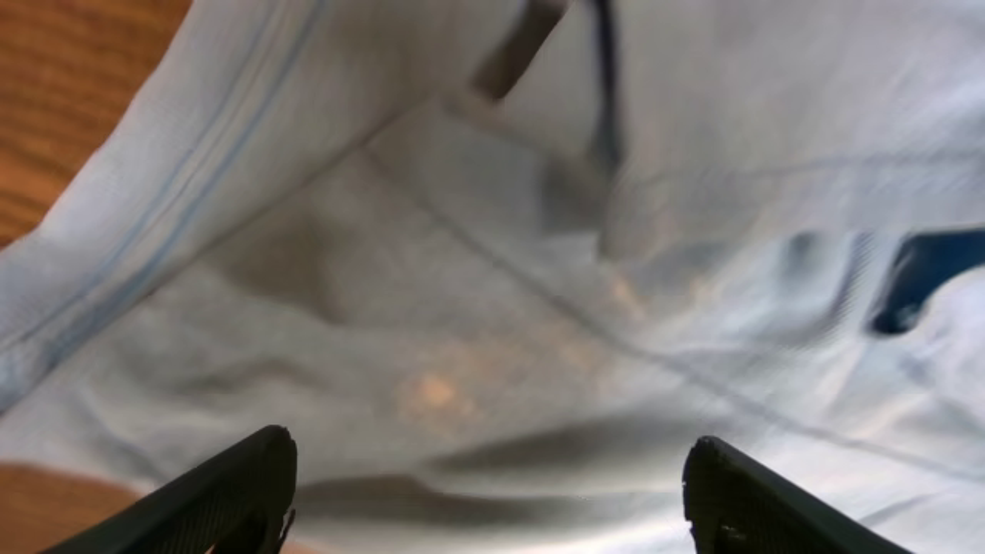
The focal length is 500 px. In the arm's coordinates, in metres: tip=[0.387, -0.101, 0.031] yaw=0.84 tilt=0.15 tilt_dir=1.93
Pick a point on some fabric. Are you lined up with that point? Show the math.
Fabric: pixel (302, 266)
Going straight down, the gripper lands at: (480, 364)
Gap right in the image: about -0.043 m
Gap up in the image: about 0.027 m
Image right, in the arm's axes = (cos(yaw), sin(yaw)) = (cos(0.84), sin(0.84)) = (0.667, 0.745)
Image up, in the arm's axes = (-sin(yaw), cos(yaw)) = (-0.745, 0.667)
Move = gap right * image right + gap up * image up = -0.043 * (0.667, 0.745) + 0.027 * (-0.745, 0.667) = (-0.049, -0.014) m
Goal = tip + move = (0.387, -0.101) + (-0.049, -0.014) = (0.338, -0.115) m
Distance to move = sqrt((-0.049)^2 + (-0.014)^2) = 0.051 m
Lined up (within 0.02 m)? 0.051 >= 0.02, so no
